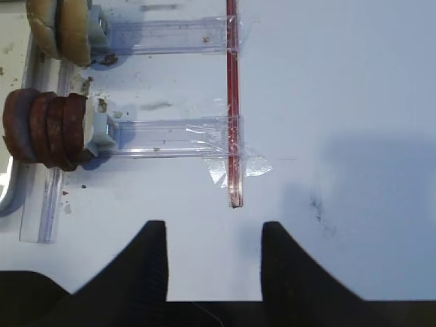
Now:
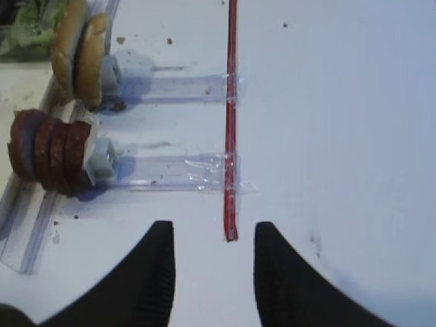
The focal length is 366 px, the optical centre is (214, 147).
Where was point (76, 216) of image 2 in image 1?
[83, 186]
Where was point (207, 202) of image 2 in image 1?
[210, 168]
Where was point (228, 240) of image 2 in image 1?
[233, 206]
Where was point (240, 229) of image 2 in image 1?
[245, 196]
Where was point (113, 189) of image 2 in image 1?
[116, 156]
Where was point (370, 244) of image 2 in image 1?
[368, 208]
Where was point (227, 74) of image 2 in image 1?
[227, 16]
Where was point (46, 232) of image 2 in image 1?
[57, 202]
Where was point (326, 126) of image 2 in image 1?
[333, 80]
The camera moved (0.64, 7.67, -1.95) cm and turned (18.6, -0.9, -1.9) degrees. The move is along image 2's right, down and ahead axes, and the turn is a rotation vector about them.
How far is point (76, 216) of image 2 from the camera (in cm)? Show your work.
In image 1: (83, 186)
Lens distortion: small
Corrected for the turn = (83, 186) rotated by (-18.6, 0.9, 1.9) degrees = (74, 310)
Parallax in y = 310 - 216 = 94 px
Pixels from centre = 310 - 147 = 163 px
Depth = (focal length * move down - pixels from centre * move ahead) / parallax = (366 * 7.67 - 163 * (-1.95)) / 94 = (2807.22 - (-317.85)) / 94 = 3125.07 / 94 = 33.2 cm
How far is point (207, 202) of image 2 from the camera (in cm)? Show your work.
In image 1: (210, 168)
Lens distortion: small
Corrected for the turn = (210, 168) rotated by (-18.6, 0.9, 1.9) degrees = (213, 294)
Parallax in y = 294 - 202 = 92 px
Pixels from centre = 294 - 147 = 147 px
Depth = (focal length * move down - pixels from centre * move ahead) / parallax = (366 * 7.67 - 147 * (-1.95)) / 92 = (2807.22 - (-286.65)) / 92 = 3093.87 / 92 = 33.6 cm
